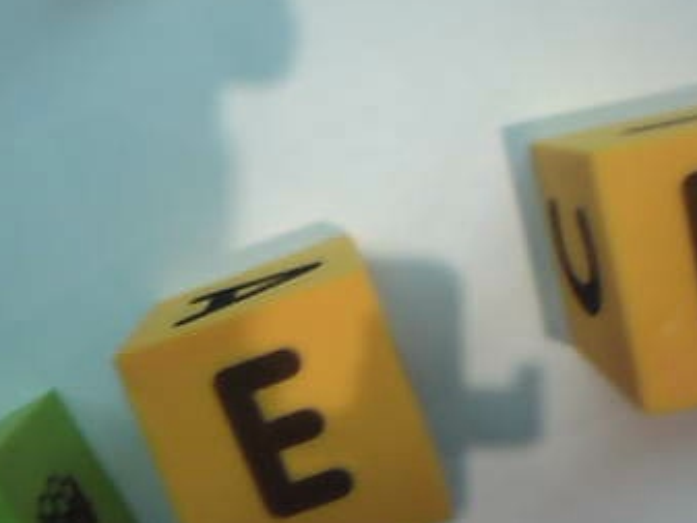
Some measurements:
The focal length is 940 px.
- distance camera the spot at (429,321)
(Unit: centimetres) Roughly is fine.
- 22 centimetres
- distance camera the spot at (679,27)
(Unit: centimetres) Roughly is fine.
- 21 centimetres
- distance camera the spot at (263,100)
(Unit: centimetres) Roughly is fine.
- 21 centimetres
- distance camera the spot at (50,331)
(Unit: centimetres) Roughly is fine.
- 22 centimetres
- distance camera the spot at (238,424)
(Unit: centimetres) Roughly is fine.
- 17 centimetres
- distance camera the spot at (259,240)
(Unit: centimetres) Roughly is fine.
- 22 centimetres
